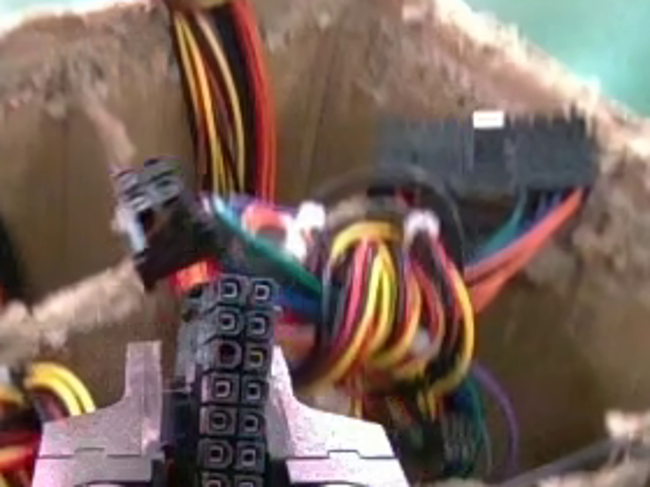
Question: Which sits closer to the camera, the black multi-pin connector located at (228,441) or the point at (330,207), in this frame? Answer in a sentence. It may not be in the frame, in which case answer 'skip'.
Answer: Between the black multi-pin connector located at (228,441) and the point at (330,207), the one more in the foreground is the black multi-pin connector located at (228,441).

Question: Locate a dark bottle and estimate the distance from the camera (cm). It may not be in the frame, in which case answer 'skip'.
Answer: skip

